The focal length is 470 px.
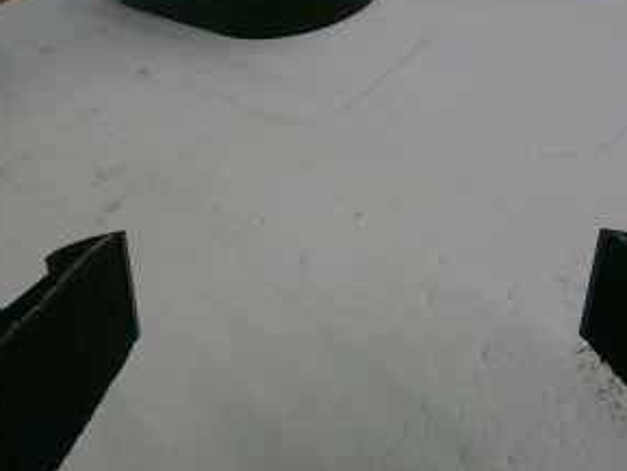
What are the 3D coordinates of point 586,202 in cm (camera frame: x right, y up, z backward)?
(11.2, 1.3, -19.3)

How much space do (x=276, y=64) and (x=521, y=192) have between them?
0.614 ft

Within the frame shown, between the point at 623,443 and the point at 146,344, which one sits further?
the point at 146,344

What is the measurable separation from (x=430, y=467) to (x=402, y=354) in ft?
0.119

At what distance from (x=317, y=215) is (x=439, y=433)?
0.104 meters

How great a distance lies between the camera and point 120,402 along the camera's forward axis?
165 millimetres

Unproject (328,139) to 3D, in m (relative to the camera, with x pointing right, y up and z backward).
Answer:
(0.008, 0.051, -0.250)

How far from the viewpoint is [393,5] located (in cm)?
34.8

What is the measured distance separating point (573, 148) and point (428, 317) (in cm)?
11.5

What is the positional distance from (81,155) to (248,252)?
144 mm

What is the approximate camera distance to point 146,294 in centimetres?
19.7

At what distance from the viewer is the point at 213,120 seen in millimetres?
279

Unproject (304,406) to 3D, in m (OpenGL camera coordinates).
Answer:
(-0.003, -0.056, -0.154)

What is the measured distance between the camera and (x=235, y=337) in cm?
17.6

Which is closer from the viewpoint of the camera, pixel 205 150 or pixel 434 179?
pixel 434 179

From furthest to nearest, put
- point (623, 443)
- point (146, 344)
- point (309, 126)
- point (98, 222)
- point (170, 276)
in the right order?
1. point (309, 126)
2. point (98, 222)
3. point (170, 276)
4. point (146, 344)
5. point (623, 443)

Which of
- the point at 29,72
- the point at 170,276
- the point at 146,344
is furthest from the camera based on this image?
the point at 29,72

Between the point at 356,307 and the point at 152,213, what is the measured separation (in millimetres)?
116

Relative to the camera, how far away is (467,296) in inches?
6.80

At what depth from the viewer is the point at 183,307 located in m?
0.190

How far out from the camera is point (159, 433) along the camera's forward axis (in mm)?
156

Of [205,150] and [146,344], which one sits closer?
[146,344]

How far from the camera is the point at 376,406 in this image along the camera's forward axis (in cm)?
15.1
